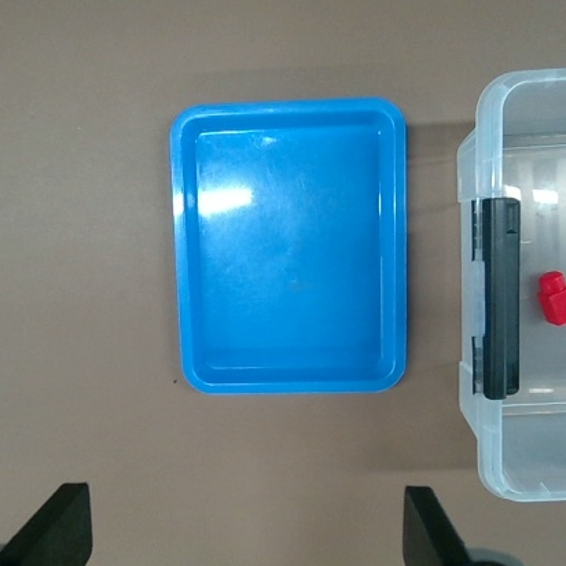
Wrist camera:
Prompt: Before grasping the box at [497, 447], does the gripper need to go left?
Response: No

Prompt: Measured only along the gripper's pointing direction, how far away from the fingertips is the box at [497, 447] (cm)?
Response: 32.0

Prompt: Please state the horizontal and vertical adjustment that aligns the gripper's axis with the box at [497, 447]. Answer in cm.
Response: right 21.1; down 8.7

